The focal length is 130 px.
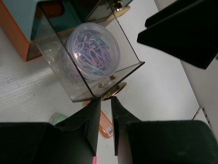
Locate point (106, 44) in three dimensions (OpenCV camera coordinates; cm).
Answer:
(-0.4, -4.4, 15.0)

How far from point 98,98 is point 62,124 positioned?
5.7 cm

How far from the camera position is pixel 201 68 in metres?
0.13

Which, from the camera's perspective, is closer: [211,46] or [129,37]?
[211,46]

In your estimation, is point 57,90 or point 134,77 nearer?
point 57,90

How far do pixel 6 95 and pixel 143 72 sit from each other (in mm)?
310

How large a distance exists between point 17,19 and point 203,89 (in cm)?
58.3

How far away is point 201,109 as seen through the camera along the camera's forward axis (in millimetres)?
518

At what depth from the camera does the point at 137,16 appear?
0.41 m

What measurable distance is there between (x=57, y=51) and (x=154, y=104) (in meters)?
0.31

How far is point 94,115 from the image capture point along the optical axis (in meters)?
0.10

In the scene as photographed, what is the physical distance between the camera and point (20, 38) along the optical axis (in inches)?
6.44

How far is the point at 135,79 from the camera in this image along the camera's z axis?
35.0 centimetres

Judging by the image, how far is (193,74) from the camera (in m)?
0.50

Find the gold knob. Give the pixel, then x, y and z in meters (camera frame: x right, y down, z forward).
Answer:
(115,91), at (0.007, 0.009, 0.154)

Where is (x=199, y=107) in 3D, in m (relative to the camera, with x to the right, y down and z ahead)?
(0.358, 0.095, 0.525)

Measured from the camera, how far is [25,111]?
20.3cm

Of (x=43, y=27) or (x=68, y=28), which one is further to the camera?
(x=68, y=28)
